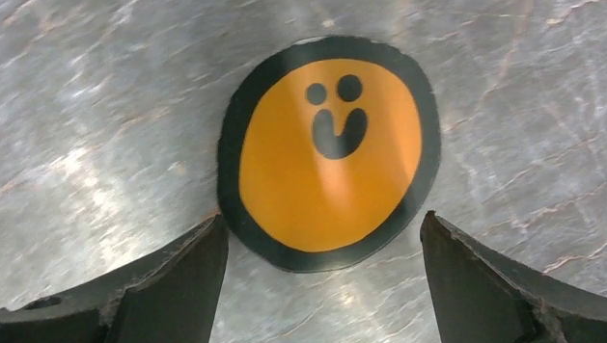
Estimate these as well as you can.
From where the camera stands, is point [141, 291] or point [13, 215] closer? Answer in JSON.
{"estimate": "point [141, 291]"}

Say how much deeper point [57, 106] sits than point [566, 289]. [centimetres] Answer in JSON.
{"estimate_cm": 6.0}

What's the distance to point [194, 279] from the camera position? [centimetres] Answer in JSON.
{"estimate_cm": 11.3}

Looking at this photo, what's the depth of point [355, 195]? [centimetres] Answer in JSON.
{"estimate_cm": 15.6}

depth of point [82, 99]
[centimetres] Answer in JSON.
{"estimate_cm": 14.1}

